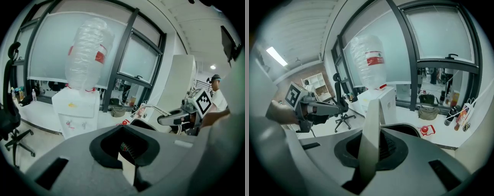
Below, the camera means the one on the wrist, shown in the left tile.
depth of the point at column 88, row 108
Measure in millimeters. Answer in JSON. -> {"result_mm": 313}
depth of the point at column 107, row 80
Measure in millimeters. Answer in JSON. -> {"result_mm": 899}
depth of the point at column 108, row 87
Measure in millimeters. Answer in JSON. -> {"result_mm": 868}
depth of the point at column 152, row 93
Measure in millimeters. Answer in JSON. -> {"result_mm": 1269}
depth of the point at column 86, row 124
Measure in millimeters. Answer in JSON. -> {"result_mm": 372}
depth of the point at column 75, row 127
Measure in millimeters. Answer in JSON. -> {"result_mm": 350}
